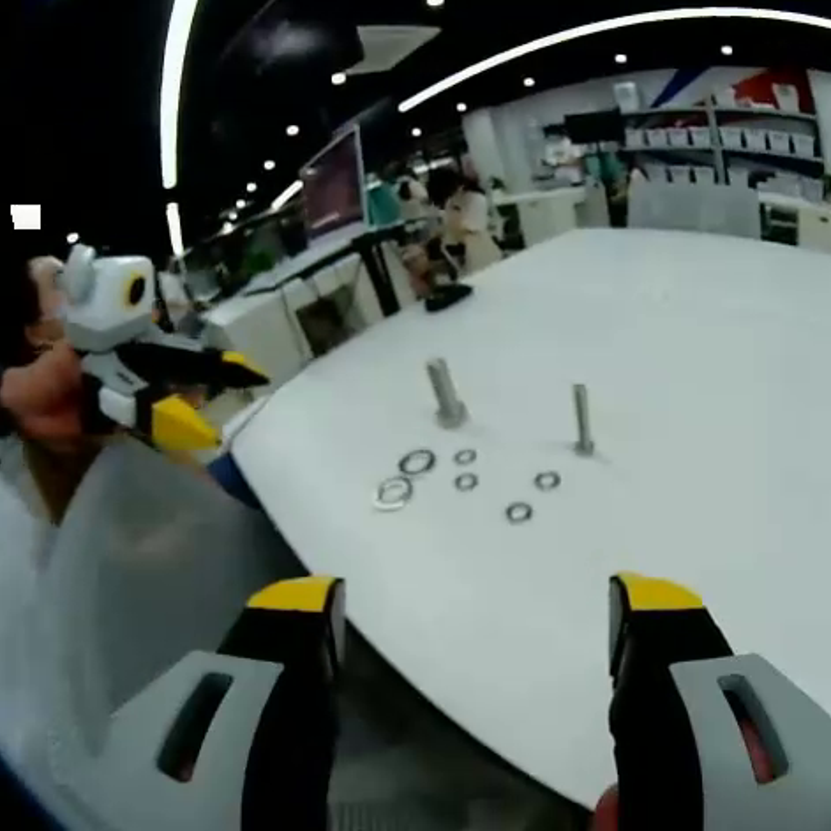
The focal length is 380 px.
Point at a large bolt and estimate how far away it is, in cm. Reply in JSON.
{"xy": [450, 408], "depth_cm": 35.8}
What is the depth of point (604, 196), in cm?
305.4
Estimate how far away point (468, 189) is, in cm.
194.6
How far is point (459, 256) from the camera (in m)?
2.193
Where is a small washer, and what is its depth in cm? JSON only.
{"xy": [419, 461], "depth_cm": 33.6}
